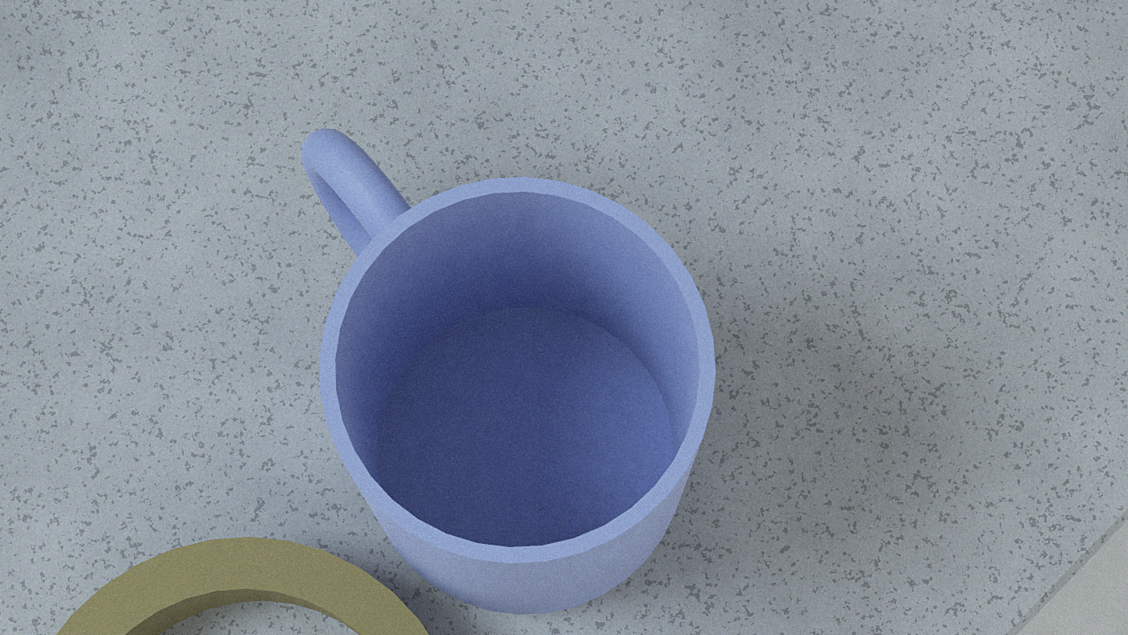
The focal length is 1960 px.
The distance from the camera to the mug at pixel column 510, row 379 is 46 cm.
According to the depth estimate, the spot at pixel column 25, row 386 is 46 cm from the camera.
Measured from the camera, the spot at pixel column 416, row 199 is 47 cm away.
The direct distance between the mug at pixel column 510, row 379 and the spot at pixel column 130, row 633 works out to 10 cm.
